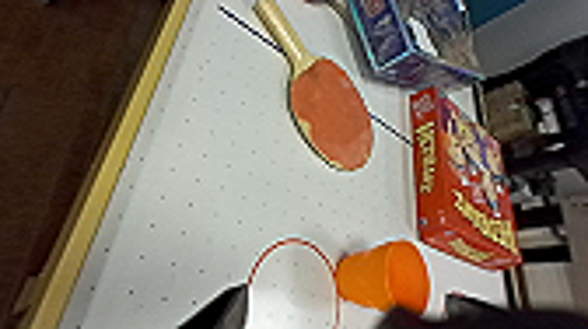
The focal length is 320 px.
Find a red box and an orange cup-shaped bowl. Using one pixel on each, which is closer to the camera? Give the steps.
Red box: at (463, 208), depth ≈ 50.9 cm
Orange cup-shaped bowl: at (383, 278), depth ≈ 30.5 cm
Depths: 30.5 < 50.9
Closer: orange cup-shaped bowl
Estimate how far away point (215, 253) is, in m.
0.290
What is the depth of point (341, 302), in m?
0.365
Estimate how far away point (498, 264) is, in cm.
59.1
